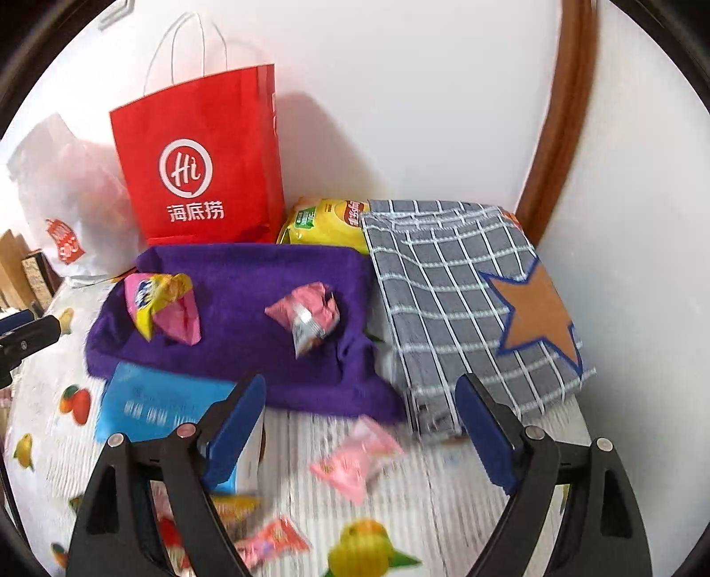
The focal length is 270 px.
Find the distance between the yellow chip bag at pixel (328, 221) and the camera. ~38.0cm
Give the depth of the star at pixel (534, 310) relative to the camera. ~30.6cm
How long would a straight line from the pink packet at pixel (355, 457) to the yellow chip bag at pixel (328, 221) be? ~30.7cm
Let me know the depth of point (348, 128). ~36.1cm
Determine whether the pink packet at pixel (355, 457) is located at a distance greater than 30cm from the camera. No
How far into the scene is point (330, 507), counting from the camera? ~18.1cm
